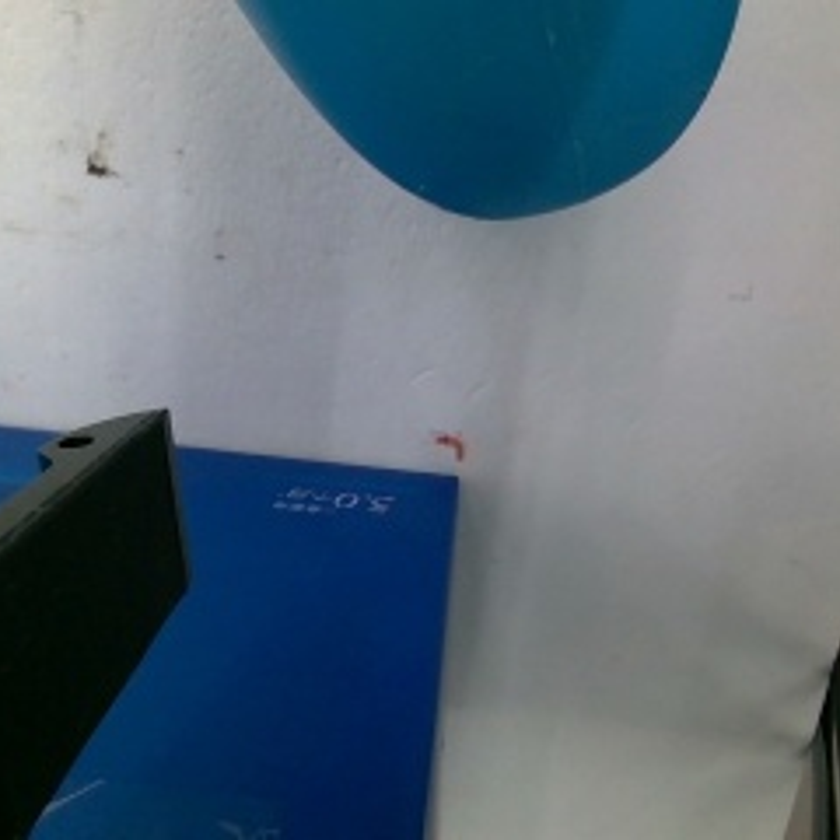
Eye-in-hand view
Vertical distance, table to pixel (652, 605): 0 millimeters
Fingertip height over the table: 132 millimeters
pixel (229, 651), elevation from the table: 99 millimeters
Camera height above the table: 238 millimeters
